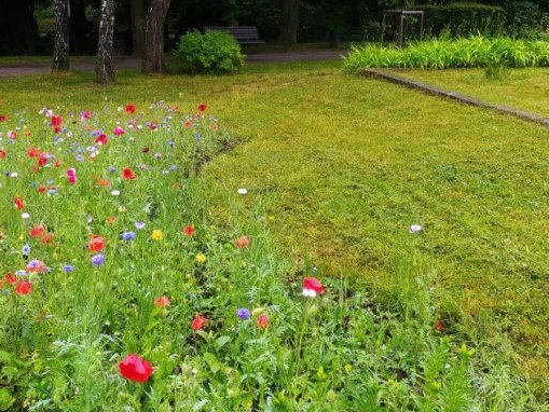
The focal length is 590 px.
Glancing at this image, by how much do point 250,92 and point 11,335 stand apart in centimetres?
680

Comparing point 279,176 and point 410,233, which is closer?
point 410,233

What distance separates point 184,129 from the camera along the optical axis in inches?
218

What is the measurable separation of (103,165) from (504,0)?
66.5 feet

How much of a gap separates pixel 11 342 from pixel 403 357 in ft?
4.68

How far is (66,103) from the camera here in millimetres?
7505

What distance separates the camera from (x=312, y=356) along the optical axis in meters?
2.07

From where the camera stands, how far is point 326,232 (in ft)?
11.6

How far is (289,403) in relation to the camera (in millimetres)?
1584

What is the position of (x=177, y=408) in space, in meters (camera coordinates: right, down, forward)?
(-0.26, 0.55, 1.65)

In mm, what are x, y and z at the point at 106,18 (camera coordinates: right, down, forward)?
(-2654, -2947, 9093)

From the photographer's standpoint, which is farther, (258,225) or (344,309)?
(258,225)

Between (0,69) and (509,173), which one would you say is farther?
(0,69)

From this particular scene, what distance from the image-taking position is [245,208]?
3.80m

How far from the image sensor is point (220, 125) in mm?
6281

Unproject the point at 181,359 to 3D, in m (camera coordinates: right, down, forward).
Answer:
(-0.34, 0.56, 2.21)

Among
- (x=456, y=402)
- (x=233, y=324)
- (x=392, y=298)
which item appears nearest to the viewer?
(x=456, y=402)

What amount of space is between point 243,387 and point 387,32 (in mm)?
16173

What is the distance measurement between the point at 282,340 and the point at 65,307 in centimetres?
82

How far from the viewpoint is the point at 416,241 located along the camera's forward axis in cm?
336

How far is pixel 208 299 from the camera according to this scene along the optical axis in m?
2.54

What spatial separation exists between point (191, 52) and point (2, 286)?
9.26 metres

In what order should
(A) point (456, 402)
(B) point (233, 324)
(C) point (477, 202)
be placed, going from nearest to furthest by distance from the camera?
(A) point (456, 402) < (B) point (233, 324) < (C) point (477, 202)
